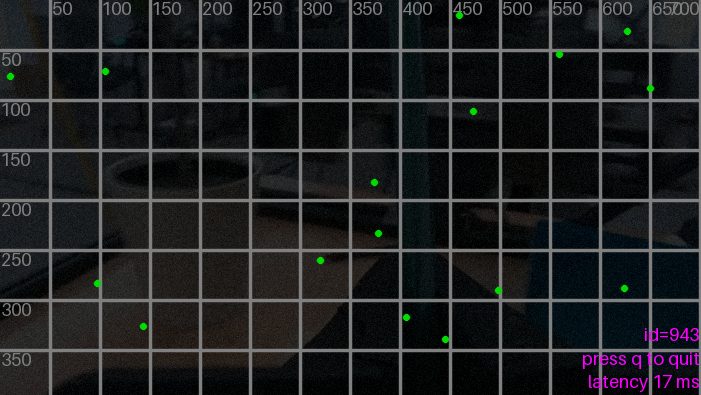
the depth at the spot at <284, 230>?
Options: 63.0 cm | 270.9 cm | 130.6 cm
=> 63.0 cm
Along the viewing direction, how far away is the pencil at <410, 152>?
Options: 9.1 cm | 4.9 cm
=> 9.1 cm
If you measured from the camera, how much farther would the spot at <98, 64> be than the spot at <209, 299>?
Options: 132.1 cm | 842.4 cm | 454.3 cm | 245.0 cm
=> 454.3 cm
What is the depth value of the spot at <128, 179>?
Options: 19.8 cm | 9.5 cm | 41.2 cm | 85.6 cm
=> 41.2 cm
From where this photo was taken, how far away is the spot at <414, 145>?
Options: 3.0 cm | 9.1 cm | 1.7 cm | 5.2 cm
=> 9.1 cm
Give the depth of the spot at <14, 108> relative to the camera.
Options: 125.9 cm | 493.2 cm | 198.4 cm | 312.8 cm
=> 493.2 cm
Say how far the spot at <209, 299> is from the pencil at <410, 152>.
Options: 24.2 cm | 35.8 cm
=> 35.8 cm
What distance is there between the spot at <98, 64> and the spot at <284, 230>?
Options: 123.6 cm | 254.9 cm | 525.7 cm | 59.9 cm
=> 525.7 cm
